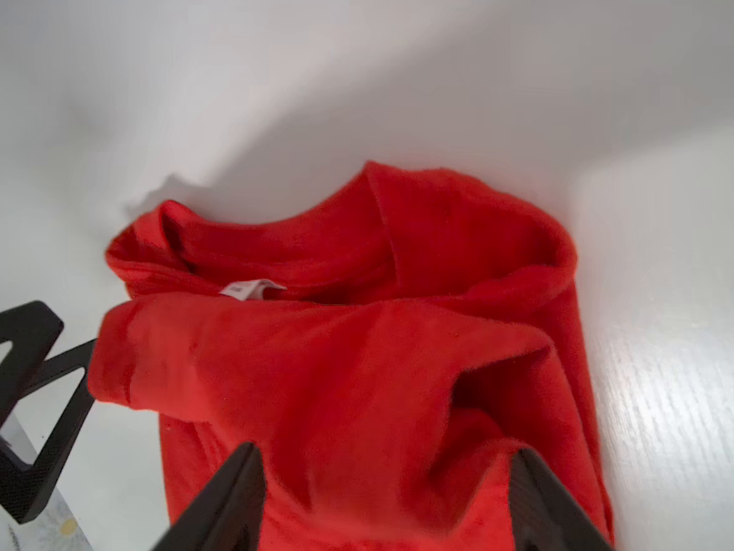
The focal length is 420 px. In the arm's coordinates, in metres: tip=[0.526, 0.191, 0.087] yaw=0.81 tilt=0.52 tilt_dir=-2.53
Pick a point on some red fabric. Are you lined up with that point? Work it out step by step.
Red fabric: at (417, 277)
Spot straight below the gripper: (474, 318)
Gap right in the picture ≈ -0.018 m
Gap up in the picture ≈ 0.016 m
Picture right, in the arm's axes = (cos(yaw), sin(yaw)) = (cos(0.81), sin(0.81)) = (0.689, 0.724)
Picture up, in the arm's axes = (-sin(yaw), cos(yaw)) = (-0.724, 0.689)
Move = gap right × picture right + gap up × picture up = -0.018 × (0.689, 0.724) + 0.016 × (-0.724, 0.689) = (-0.024, -0.002) m
New position = tip + move = (0.526, 0.191) + (-0.024, -0.002) = (0.502, 0.189) m
Length of the move = √((-0.024)² + (-0.002)²) = 0.024 m
Lined up (within 0.02 m)? 0.024 ≥ 0.02, so no
